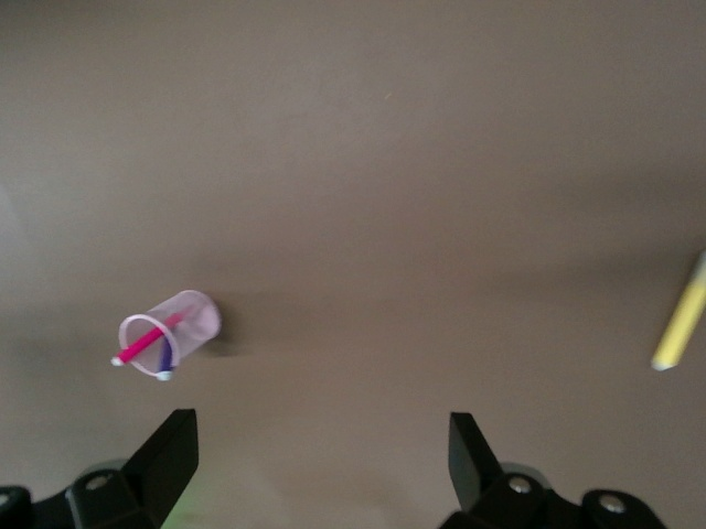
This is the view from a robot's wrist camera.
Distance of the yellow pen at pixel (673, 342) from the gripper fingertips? My estimate: 44 cm.
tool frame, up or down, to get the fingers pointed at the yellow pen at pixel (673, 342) Shift down.
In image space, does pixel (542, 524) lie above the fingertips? No.
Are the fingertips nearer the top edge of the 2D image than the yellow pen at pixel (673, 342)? No.
